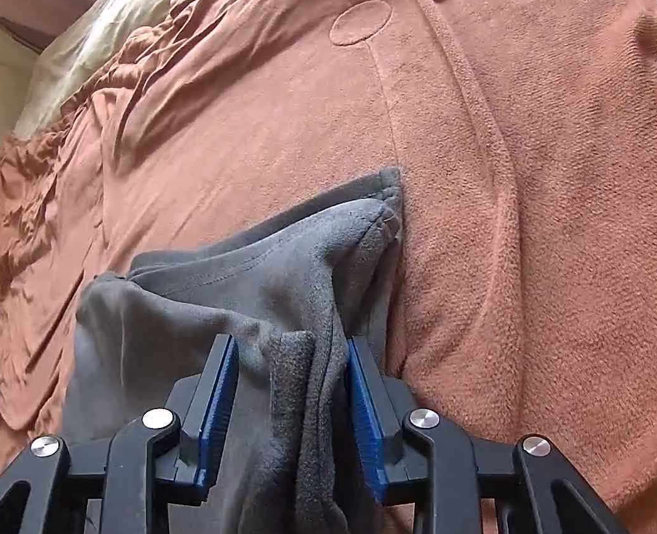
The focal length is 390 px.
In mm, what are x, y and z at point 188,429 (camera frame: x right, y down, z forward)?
(-31, 38, 83)

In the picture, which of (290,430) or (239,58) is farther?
(239,58)

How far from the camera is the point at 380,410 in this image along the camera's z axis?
0.094 m

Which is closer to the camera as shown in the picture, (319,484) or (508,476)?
(508,476)

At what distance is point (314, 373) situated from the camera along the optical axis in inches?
4.98

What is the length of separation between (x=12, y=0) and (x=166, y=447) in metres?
1.821

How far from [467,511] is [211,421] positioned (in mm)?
61

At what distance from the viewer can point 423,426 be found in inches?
3.39

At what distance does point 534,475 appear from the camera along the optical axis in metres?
0.068

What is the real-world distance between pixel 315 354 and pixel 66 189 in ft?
2.138

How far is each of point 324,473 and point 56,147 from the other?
99.3cm

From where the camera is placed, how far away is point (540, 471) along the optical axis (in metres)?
0.069

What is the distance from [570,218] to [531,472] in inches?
4.53

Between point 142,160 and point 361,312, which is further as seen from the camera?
point 142,160

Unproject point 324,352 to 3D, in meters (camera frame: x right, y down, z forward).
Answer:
(-0.001, 0.028, 0.130)

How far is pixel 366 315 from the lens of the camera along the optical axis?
0.166 m

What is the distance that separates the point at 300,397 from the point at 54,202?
0.702m

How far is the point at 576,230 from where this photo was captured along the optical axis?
0.144 meters

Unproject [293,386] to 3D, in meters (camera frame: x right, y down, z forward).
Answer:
(-0.010, 0.038, 0.124)

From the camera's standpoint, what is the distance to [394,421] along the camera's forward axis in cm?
9.0

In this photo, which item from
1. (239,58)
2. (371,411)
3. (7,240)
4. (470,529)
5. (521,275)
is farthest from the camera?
(7,240)

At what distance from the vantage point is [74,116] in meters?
0.756

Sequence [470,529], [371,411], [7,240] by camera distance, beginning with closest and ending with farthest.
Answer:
[470,529], [371,411], [7,240]
